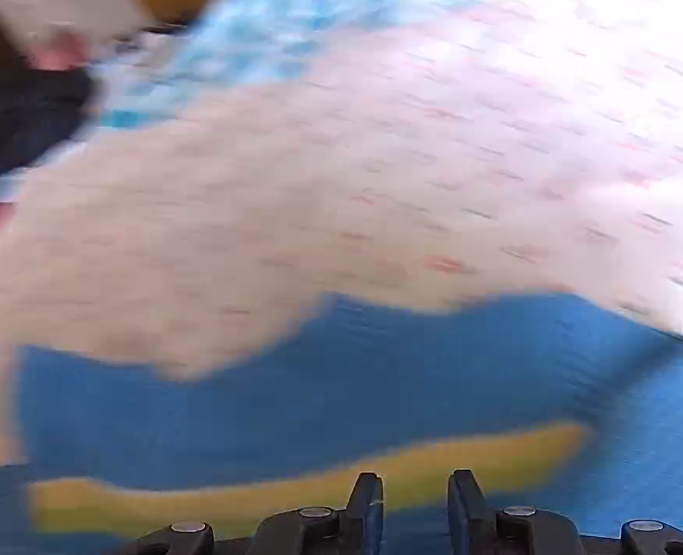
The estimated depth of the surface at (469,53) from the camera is 44.5 centimeters.
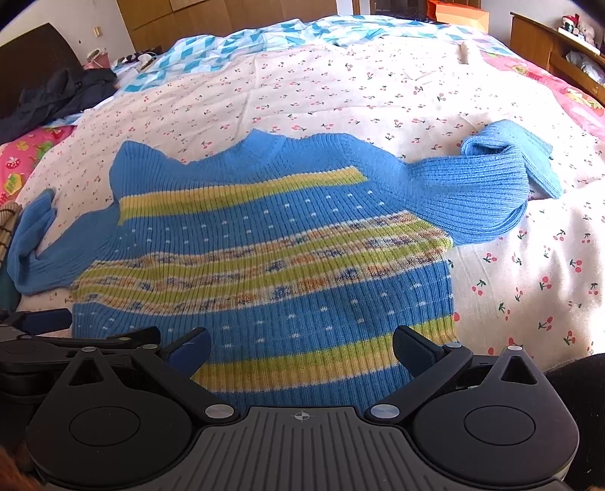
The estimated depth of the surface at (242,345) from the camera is 18.4 centimeters.
